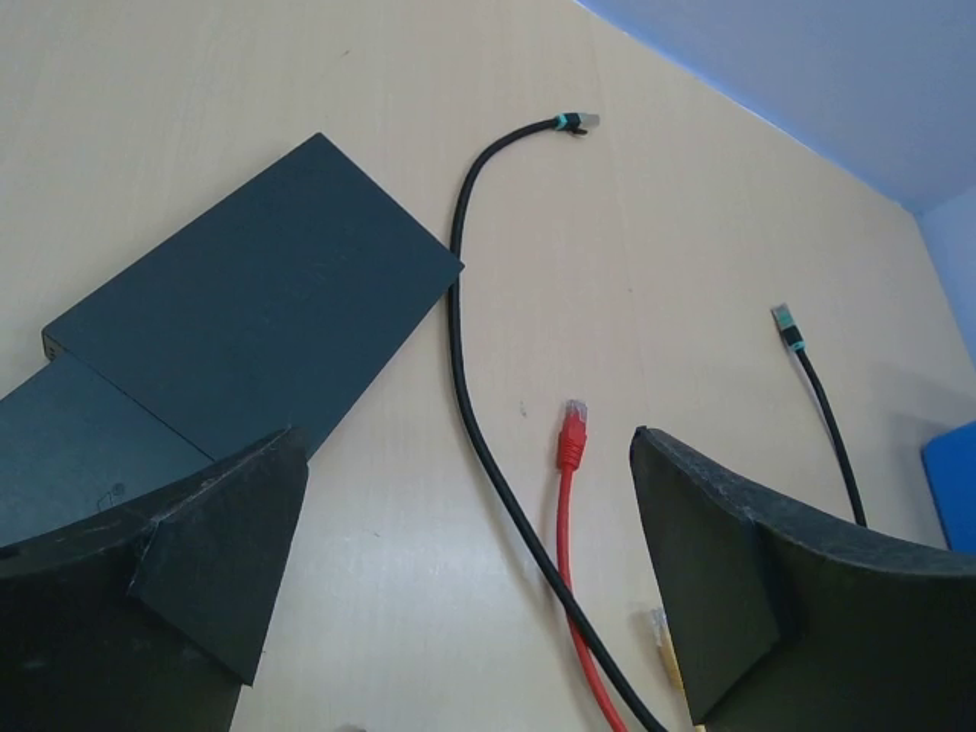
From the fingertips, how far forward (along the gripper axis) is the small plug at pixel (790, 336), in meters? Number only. 0.259
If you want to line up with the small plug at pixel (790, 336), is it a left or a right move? right
